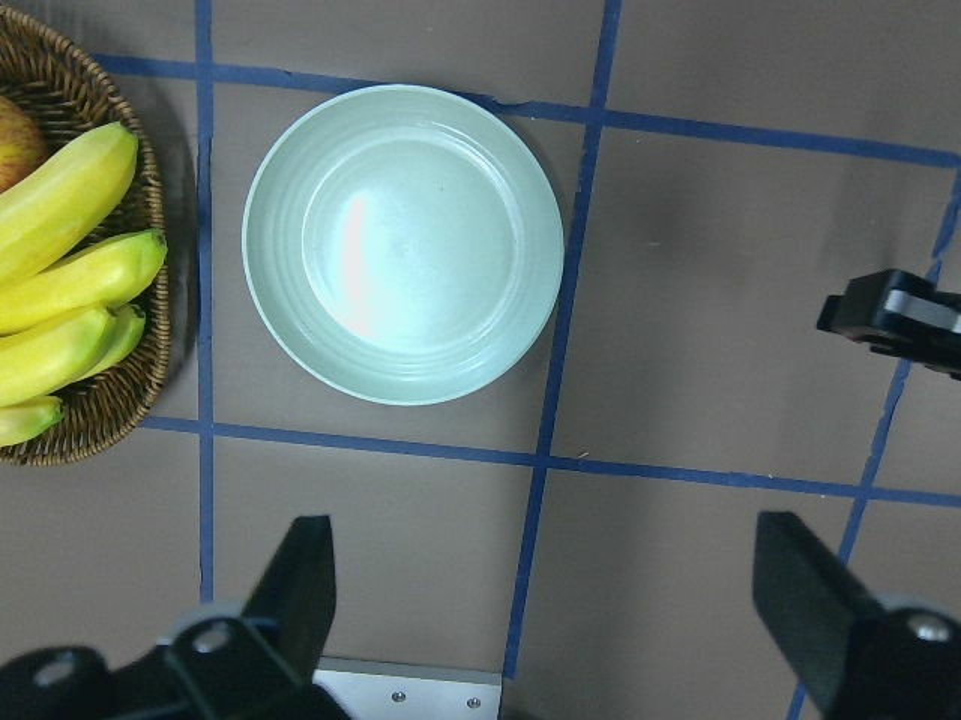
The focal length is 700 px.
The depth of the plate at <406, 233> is 0.45 metres.
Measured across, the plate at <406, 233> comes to 0.20 metres.
